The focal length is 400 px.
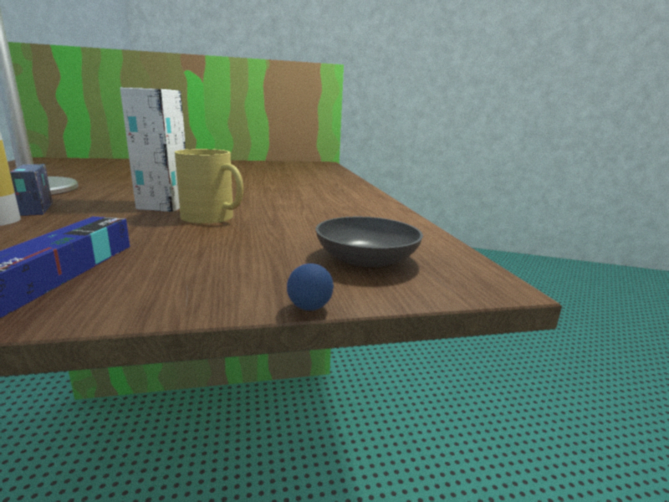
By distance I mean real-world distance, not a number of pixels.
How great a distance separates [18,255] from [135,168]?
1.057 feet

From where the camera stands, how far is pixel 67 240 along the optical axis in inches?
16.03

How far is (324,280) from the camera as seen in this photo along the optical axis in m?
0.35

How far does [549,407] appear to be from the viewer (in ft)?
5.08

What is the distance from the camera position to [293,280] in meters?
0.35

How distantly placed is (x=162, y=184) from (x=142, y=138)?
76mm

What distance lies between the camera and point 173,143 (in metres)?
0.65

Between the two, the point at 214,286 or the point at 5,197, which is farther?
the point at 5,197

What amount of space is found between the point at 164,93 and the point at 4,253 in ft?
1.15

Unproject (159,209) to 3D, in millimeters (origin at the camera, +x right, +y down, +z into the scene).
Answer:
(-296, -70, 671)

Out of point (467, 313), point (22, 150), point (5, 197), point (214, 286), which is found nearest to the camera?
point (467, 313)

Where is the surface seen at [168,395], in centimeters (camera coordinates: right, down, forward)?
(-63.4, 55.1, 152.0)

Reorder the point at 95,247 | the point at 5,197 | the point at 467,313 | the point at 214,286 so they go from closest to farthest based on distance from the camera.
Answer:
the point at 467,313 < the point at 214,286 < the point at 95,247 < the point at 5,197

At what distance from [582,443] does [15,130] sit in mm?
1818

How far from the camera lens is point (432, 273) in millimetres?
464

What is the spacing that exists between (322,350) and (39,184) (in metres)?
1.21

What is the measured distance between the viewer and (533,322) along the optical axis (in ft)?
1.32

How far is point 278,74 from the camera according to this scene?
1.25 m

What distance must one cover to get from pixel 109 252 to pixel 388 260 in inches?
12.70

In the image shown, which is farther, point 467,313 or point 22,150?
point 22,150

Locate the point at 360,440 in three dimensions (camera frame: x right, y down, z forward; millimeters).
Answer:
(87, 644, 1352)

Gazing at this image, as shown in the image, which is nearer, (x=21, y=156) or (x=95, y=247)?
(x=95, y=247)

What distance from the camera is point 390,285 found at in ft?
1.40
